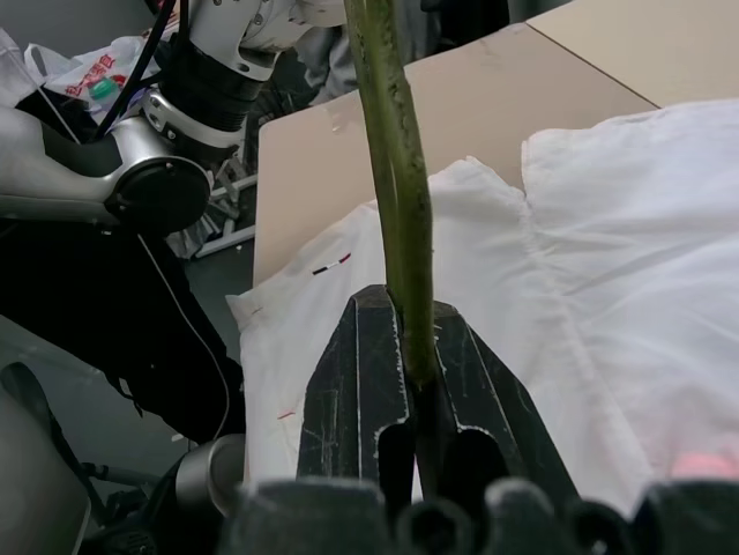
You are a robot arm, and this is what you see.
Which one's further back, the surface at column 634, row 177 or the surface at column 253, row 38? Looks like the surface at column 634, row 177.
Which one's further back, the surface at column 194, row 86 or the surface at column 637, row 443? Looks like the surface at column 194, row 86.
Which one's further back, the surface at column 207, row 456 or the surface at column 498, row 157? Looks like the surface at column 498, row 157.
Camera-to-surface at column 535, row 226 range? Roughly 13.2 inches.
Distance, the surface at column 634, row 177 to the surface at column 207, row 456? Roughly 14.4 inches in a straight line.
